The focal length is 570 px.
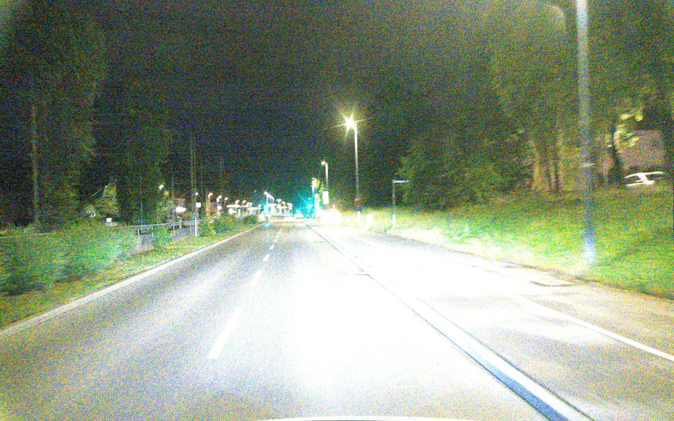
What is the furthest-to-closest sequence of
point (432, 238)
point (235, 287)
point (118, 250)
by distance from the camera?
1. point (432, 238)
2. point (118, 250)
3. point (235, 287)

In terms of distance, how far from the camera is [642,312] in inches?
292

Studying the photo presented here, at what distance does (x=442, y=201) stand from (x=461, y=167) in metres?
2.68

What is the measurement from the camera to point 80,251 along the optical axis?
12.6 m

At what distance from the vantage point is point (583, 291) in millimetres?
9302

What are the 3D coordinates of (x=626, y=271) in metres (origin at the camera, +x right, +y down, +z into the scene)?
(4.74, 1.02, 9.45)

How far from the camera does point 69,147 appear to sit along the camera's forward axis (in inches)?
553

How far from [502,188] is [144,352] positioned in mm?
37691

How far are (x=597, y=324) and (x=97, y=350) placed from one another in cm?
606

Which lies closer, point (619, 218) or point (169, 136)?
point (619, 218)

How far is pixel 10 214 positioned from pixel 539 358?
8789cm

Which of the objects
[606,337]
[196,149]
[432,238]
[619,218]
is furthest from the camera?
[196,149]

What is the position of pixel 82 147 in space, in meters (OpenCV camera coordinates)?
(-6.31, -1.38, 13.76)

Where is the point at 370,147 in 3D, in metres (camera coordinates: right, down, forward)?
(3.51, -7.31, 72.32)

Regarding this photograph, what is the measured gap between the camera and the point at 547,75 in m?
19.4

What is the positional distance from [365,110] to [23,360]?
70740 mm

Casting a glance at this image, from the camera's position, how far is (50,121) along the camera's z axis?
13932 millimetres

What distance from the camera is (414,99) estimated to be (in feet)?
259

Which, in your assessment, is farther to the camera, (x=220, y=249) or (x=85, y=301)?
(x=220, y=249)

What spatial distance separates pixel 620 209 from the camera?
1534cm

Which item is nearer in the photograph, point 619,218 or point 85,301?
point 85,301

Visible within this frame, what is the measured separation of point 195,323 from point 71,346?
1.83 metres

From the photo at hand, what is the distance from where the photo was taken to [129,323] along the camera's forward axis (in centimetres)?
844
